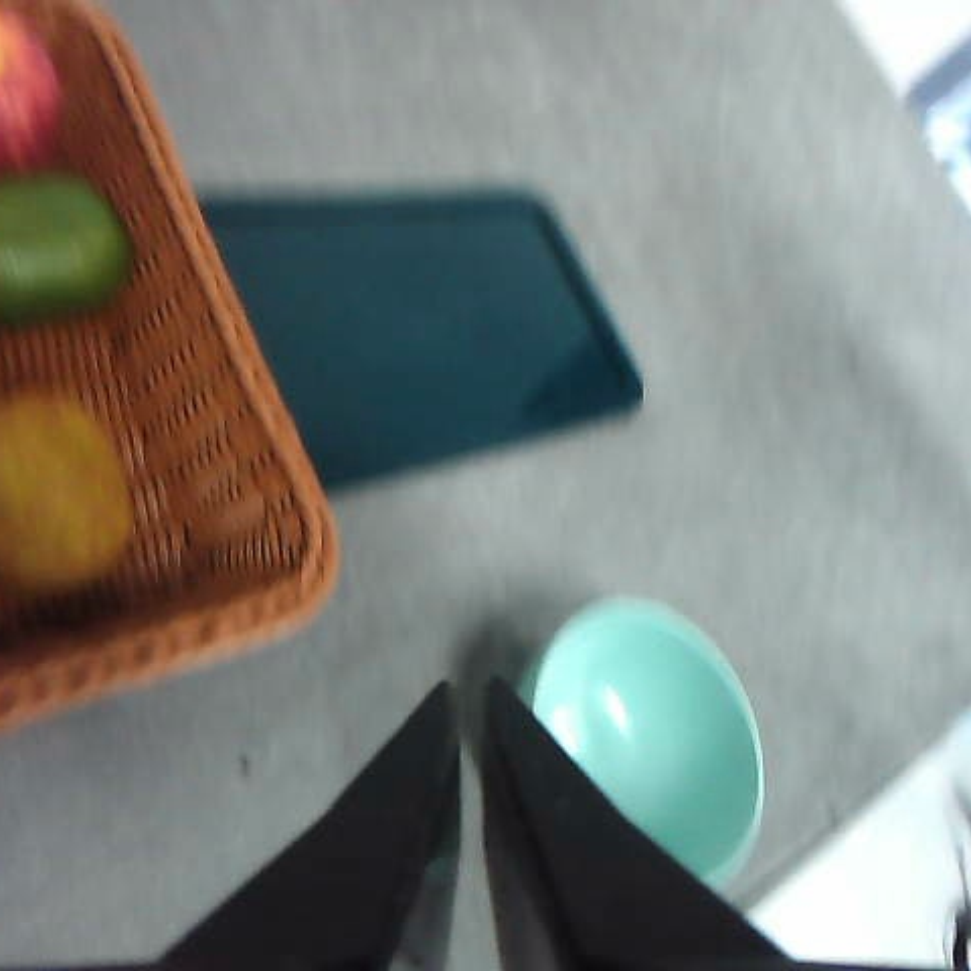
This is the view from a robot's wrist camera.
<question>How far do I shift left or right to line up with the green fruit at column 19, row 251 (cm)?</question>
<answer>left 16.2</answer>
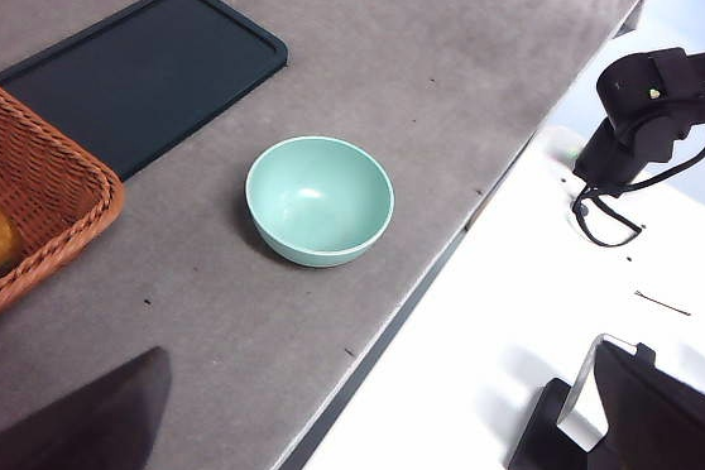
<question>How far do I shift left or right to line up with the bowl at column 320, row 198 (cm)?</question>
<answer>left 6.0</answer>
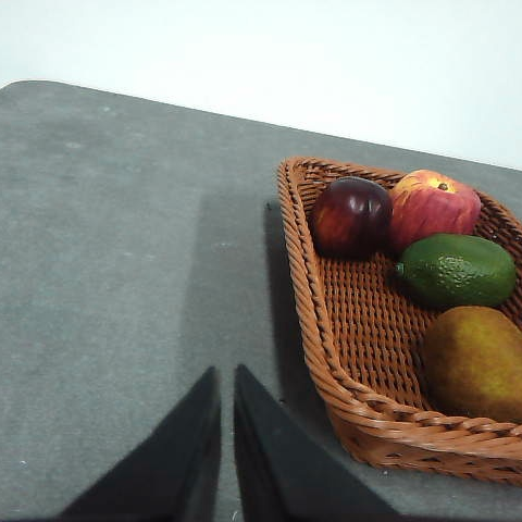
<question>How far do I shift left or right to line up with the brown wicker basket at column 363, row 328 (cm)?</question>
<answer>right 8.9</answer>
